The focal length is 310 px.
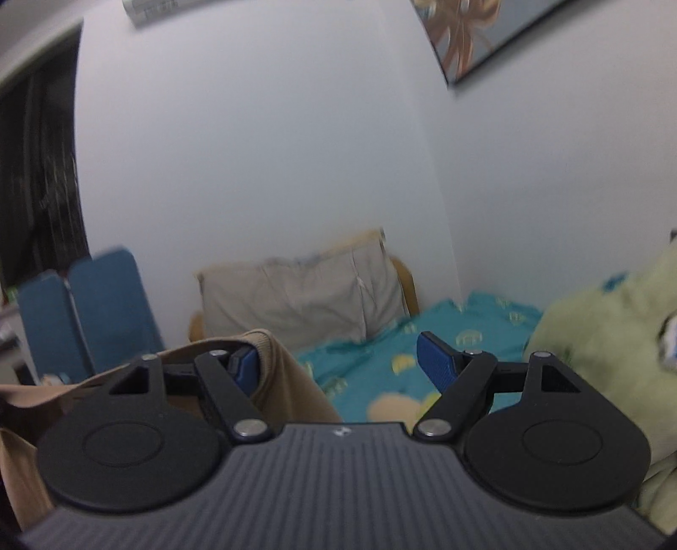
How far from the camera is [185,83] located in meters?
1.059

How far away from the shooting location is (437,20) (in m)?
0.792

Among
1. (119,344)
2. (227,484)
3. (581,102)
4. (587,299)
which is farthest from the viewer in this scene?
(119,344)

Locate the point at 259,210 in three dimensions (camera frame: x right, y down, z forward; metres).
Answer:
(-0.324, -0.203, 1.157)

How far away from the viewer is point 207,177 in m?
1.118

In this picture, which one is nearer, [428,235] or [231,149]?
[231,149]

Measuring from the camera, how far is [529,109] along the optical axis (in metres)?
0.656

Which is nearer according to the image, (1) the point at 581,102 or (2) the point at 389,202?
(1) the point at 581,102

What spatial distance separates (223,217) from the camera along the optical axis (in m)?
1.140

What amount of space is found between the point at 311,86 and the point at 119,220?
0.981 metres

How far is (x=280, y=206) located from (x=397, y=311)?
0.579 m

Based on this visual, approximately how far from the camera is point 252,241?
1.161 m

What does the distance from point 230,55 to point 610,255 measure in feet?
4.971

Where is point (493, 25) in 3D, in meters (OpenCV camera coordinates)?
(0.402, -0.641, 0.593)

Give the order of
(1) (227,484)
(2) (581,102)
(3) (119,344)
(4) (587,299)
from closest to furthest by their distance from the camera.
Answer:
(1) (227,484) → (4) (587,299) → (2) (581,102) → (3) (119,344)

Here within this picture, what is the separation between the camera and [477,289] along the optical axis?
3.862 feet

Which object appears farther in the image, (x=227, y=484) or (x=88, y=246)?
(x=88, y=246)

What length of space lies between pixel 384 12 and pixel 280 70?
56.4cm

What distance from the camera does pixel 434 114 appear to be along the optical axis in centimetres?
109.2

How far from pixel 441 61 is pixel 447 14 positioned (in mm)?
187

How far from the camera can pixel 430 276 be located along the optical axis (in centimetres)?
128.0

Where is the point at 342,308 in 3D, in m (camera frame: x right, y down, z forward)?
(-0.008, 0.144, 1.003)

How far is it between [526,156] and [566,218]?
0.207m
